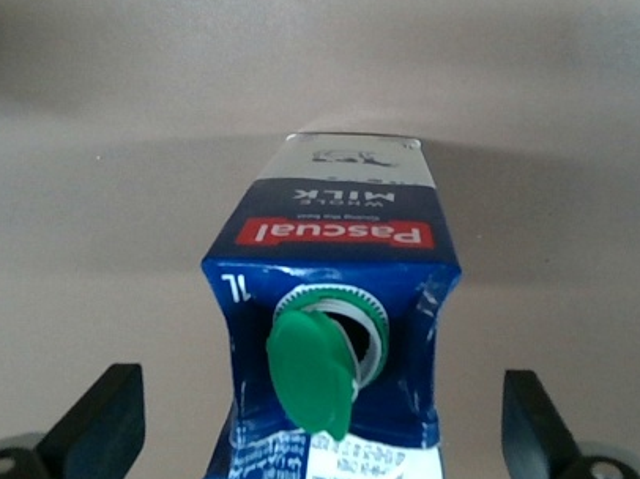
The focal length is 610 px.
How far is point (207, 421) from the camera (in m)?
0.395
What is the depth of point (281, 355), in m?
0.153
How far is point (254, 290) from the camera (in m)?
0.165
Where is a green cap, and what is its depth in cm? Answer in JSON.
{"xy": [314, 369], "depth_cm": 14.7}
